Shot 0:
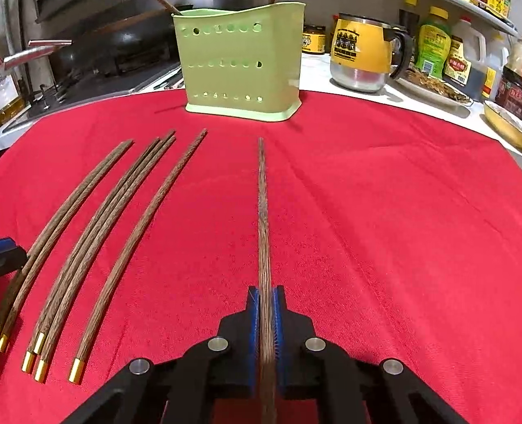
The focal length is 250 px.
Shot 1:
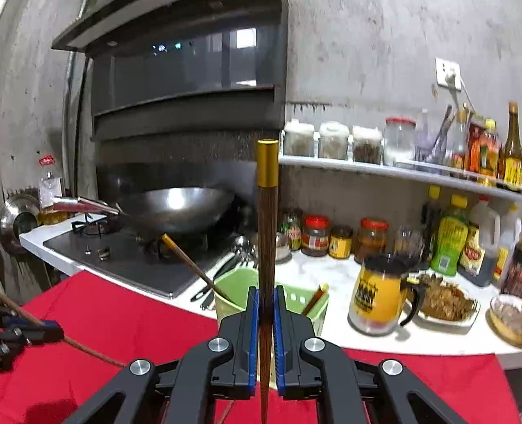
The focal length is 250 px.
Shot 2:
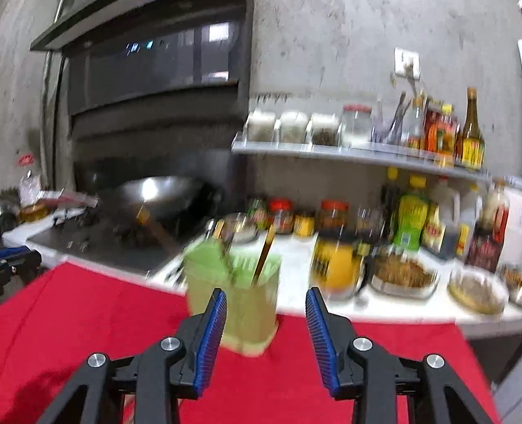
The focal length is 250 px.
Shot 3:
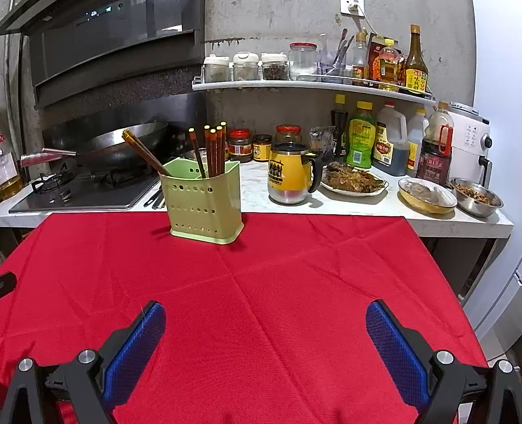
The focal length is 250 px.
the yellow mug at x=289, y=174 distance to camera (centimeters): 55
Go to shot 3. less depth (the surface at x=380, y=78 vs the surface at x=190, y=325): surface at x=190, y=325
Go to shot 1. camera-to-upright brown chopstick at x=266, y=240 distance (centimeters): 9
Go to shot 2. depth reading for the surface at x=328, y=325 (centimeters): 9
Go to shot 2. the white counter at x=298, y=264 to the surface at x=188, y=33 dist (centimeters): 84
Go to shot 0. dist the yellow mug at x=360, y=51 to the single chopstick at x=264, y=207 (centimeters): 32
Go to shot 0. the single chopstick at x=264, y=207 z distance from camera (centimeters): 18
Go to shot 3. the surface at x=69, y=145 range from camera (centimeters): 94
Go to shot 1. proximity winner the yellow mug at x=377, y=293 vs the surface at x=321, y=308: surface at x=321, y=308
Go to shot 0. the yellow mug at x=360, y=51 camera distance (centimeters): 31
